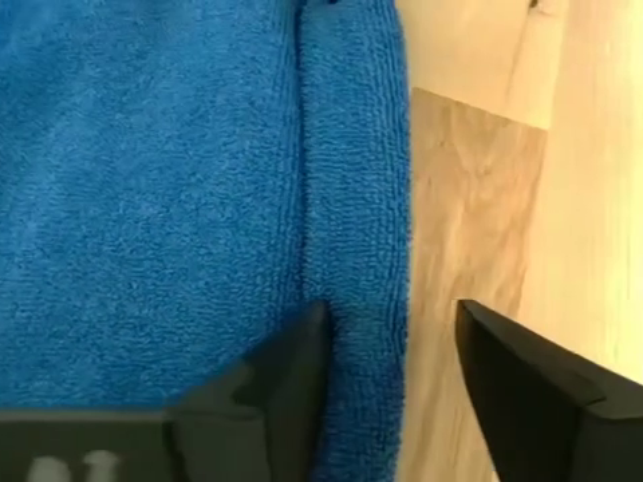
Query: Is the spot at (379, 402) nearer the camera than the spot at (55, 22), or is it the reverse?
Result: The spot at (379, 402).
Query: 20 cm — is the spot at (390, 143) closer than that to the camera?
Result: Yes.
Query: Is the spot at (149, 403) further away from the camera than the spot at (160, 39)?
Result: No.
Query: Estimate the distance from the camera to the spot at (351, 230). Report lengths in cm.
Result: ~10.8 cm.
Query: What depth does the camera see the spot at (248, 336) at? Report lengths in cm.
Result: ~10.5 cm.
